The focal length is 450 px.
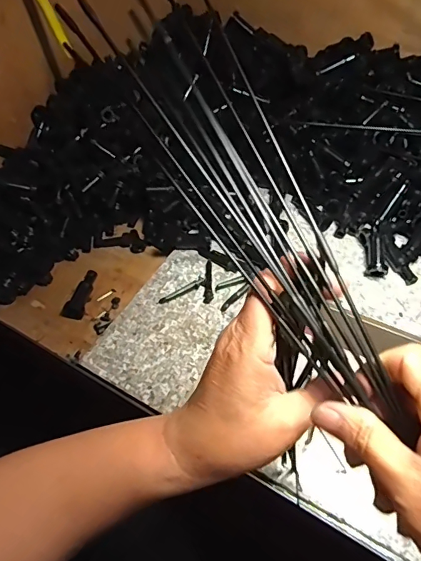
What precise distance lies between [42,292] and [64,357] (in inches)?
4.34

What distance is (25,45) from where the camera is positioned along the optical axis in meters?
0.553

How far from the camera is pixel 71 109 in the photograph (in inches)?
23.86

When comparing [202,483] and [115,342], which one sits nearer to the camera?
[202,483]

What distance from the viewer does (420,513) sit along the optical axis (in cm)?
18.9

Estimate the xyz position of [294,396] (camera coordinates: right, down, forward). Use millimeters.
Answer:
(47, 64, 253)

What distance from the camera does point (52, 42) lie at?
1.886 feet

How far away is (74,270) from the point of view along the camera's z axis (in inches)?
23.38

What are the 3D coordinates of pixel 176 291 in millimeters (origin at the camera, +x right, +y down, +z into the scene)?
(-40, 13, 537)

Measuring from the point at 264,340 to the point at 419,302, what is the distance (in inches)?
13.78

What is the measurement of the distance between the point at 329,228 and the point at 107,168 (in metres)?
0.308

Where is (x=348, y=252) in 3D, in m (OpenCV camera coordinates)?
(0.175, -0.036, 0.573)

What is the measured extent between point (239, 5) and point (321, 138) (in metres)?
0.313

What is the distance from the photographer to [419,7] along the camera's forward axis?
2.017 feet

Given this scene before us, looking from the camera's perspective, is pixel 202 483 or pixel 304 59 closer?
pixel 202 483

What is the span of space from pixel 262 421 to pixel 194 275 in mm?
327

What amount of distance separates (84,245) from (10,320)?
0.138 meters

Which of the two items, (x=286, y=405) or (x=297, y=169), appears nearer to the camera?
(x=286, y=405)

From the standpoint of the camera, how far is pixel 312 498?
39.4cm

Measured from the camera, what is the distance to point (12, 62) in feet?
1.798

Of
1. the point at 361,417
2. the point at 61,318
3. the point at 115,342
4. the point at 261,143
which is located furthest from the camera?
the point at 261,143

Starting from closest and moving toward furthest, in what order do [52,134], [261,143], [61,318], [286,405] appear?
[286,405]
[61,318]
[52,134]
[261,143]

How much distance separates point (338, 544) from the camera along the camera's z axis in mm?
569
